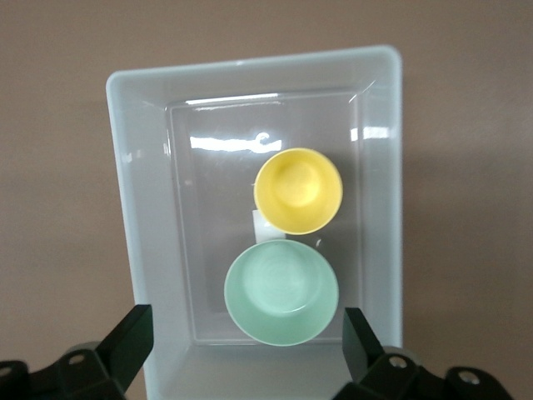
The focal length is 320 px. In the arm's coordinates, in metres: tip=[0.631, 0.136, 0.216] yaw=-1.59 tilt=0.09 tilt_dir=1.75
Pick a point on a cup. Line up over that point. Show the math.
Cup: at (280, 287)
Where the gripper would land: (277, 236)
Error right in the picture ≈ 0.003 m
Error up in the picture ≈ -0.063 m
Picture right, in the arm's axes = (cos(yaw), sin(yaw)) = (cos(-1.59), sin(-1.59)) = (-0.019, -1.000)
Picture up, in the arm's axes = (-sin(yaw), cos(yaw)) = (1.000, -0.019)
Move = error right × picture right + error up × picture up = 0.003 × (-0.019, -1.000) + (-0.063) × (1.000, -0.019) = (-0.063, -0.002) m
New position = tip + move = (0.631, 0.136) + (-0.063, -0.002) = (0.568, 0.134) m
Length of the move = √((-0.063)² + (-0.002)²) = 0.063 m
Already lined up (within 0.02 m)? 0.063 ≥ 0.02, so no
